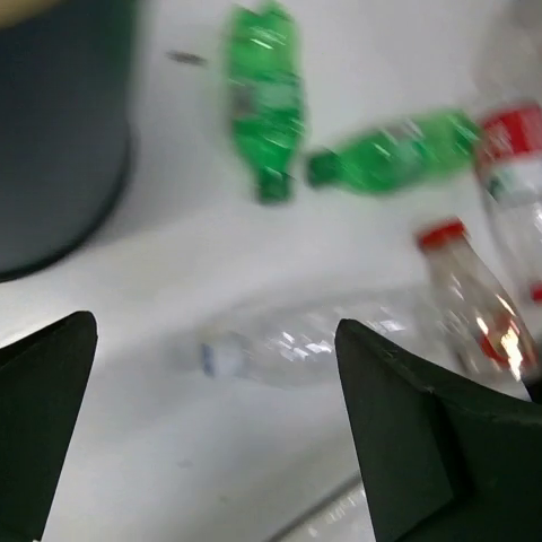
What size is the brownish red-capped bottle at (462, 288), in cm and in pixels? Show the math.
Real span: about 14.6 cm
Opposite edges: (430, 227), (509, 376)
Apparent span = sqrt((509 - 430)^2 + (376 - 227)^2) = 169 px
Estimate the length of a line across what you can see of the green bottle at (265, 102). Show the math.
Real span: about 5.7 cm
Opposite edges: (230, 105), (301, 99)
Apparent span = sqrt((301 - 230)^2 + (105 - 99)^2) = 71 px
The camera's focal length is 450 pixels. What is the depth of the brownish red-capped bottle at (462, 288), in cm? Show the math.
Distance = focal length * real span / apparent span = 450 * 14.6 / 169 = 38.9 cm
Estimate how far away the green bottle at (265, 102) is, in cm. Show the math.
Distance = focal length * real span / apparent span = 450 * 5.7 / 71 = 36.1 cm
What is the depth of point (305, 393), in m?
0.361
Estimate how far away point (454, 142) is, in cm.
38.9
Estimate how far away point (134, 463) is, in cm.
31.4
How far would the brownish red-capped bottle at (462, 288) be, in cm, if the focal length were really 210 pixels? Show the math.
Distance = focal length * real span / apparent span = 210 * 14.6 / 169 = 18.1 cm
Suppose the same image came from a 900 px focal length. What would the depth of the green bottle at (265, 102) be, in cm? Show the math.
Distance = focal length * real span / apparent span = 900 * 5.7 / 71 = 72.3 cm
